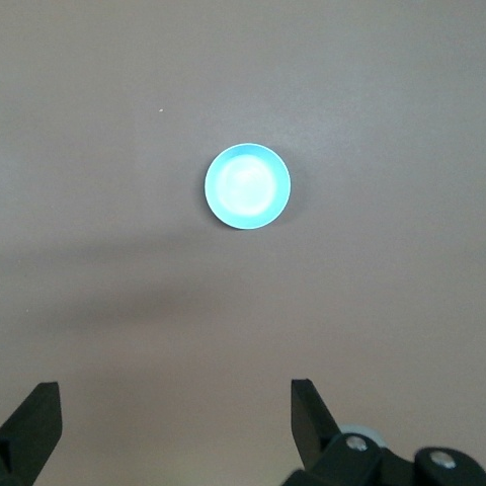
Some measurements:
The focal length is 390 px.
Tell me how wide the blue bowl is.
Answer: about 12.7 cm
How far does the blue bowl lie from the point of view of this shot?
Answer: about 58.9 cm
